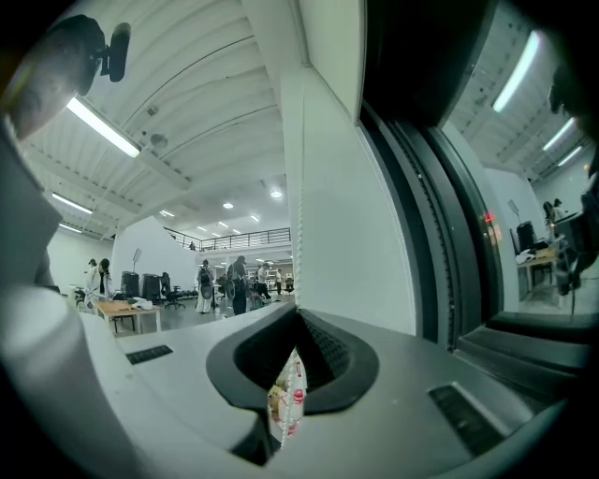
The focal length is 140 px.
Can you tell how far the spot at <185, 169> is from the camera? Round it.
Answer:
roughly 164 centimeters
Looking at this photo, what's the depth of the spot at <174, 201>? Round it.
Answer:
roughly 197 centimeters
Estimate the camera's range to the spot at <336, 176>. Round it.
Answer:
roughly 31 centimeters
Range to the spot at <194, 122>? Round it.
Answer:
roughly 102 centimeters
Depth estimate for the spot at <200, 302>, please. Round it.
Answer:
roughly 305 centimeters
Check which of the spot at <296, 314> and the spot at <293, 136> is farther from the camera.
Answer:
the spot at <293, 136>
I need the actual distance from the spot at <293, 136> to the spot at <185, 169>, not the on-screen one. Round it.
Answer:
roughly 216 centimeters
